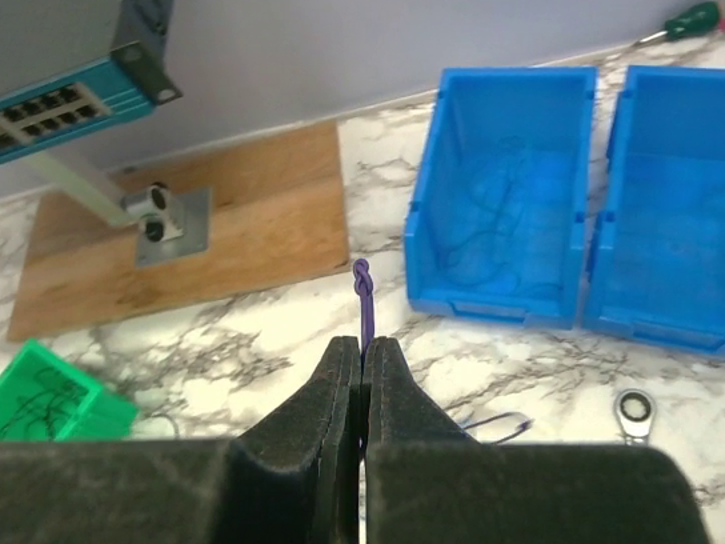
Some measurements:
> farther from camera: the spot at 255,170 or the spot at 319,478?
the spot at 255,170
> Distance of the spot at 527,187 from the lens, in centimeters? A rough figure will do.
roughly 57 centimeters
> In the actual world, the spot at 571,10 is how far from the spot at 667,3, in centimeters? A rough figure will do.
roughly 12 centimeters
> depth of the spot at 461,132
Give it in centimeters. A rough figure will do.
roughly 59 centimeters
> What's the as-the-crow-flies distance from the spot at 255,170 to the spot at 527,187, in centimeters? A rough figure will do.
roughly 34 centimeters
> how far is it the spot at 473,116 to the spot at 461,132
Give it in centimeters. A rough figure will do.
roughly 3 centimeters
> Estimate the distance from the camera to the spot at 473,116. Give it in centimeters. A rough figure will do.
roughly 57 centimeters
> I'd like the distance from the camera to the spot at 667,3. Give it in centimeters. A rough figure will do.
roughly 60 centimeters
